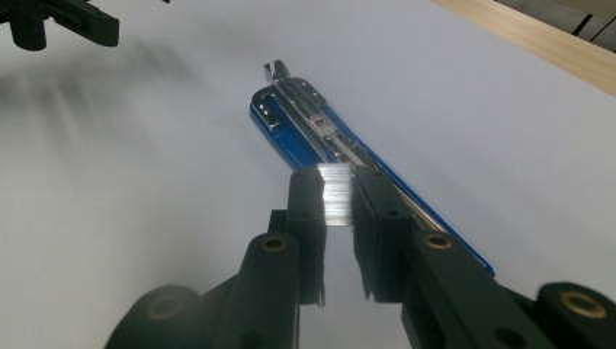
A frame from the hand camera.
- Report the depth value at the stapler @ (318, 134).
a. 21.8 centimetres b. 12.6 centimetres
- a. 21.8 centimetres
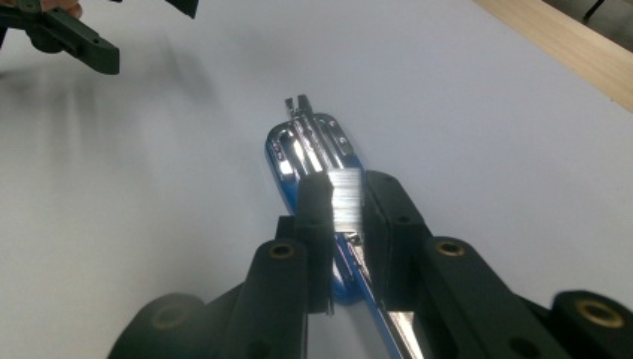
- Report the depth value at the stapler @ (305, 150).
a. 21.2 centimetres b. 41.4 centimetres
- a. 21.2 centimetres
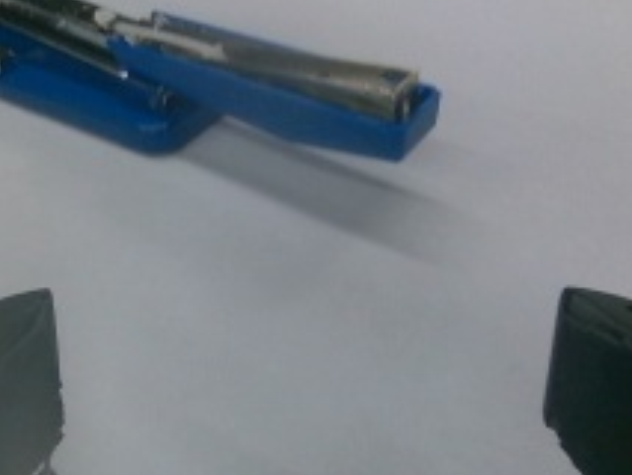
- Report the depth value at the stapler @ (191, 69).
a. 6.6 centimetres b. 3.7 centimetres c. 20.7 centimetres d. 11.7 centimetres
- c. 20.7 centimetres
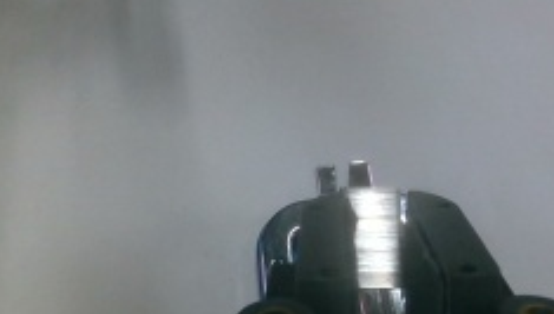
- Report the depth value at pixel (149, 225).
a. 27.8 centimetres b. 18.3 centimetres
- b. 18.3 centimetres
